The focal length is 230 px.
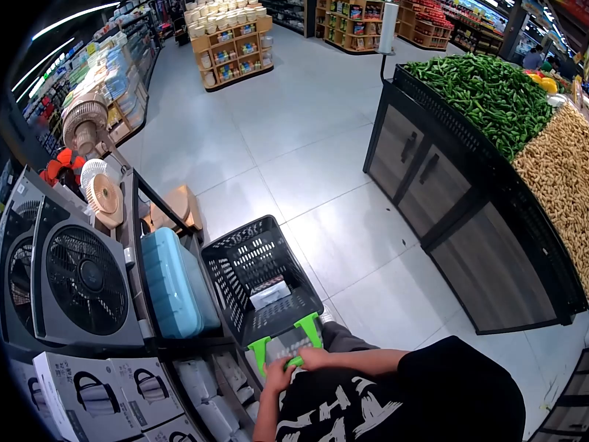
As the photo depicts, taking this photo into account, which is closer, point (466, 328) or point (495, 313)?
point (495, 313)

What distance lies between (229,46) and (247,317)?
3.297 metres

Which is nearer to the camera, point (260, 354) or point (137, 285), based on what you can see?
point (137, 285)

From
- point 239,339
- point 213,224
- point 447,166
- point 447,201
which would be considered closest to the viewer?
point 239,339

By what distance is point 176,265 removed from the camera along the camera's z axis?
3.198ft

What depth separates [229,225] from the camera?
174.0cm

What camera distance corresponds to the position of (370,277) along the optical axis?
4.678 feet

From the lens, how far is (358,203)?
169.0 cm

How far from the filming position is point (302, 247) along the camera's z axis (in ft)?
5.120

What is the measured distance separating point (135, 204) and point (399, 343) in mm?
1668

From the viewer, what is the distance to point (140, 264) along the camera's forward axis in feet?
2.213

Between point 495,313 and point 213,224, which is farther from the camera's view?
point 213,224

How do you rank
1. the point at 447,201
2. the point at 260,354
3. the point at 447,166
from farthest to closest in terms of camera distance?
the point at 447,201 → the point at 447,166 → the point at 260,354

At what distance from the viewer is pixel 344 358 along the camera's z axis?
0.470 metres

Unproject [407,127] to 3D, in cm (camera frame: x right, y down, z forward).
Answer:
(61.1, -53.0, 107.5)

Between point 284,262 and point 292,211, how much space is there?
17.15 inches

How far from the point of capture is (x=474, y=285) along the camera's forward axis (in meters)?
1.039

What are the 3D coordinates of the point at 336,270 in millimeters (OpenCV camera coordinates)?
(274, 328, 1445)

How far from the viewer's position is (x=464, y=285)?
1124 mm

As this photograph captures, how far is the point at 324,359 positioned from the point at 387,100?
132.3 cm

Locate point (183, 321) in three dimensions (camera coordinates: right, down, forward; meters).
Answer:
(-0.510, 0.436, 0.857)

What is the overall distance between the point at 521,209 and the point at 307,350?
101.0cm

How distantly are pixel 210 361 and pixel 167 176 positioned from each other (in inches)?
78.43
